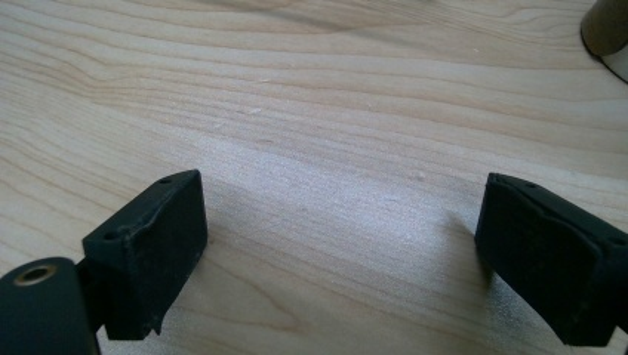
* **the point at <31, 71> depth from viewpoint:** 0.131 metres
* **the point at <427, 246> distance to camera:** 0.099 metres
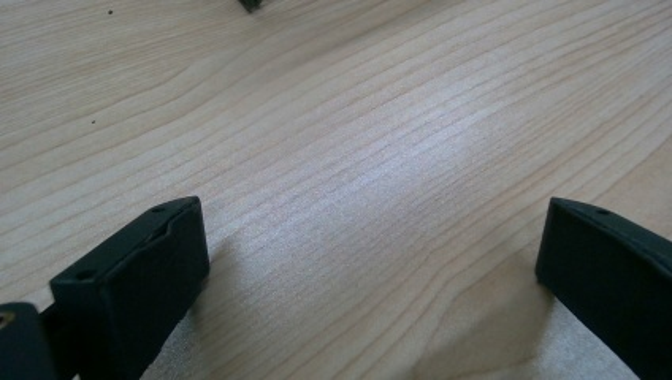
* **the point at <639, 98> depth from viewpoint:** 0.125 metres
* **the point at <190, 46> distance to camera:** 0.137 metres
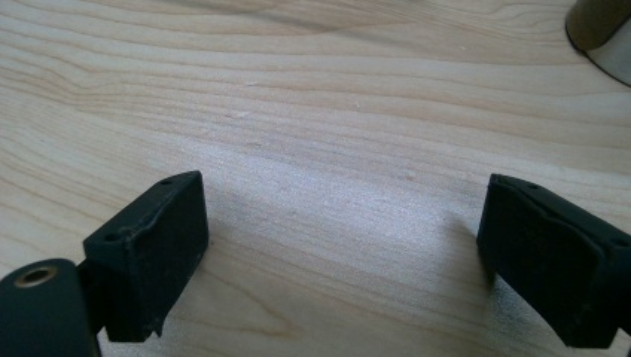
* **the point at <499, 325> depth from viewpoint:** 0.089 metres
* **the point at <435, 180> distance to camera:** 0.109 metres
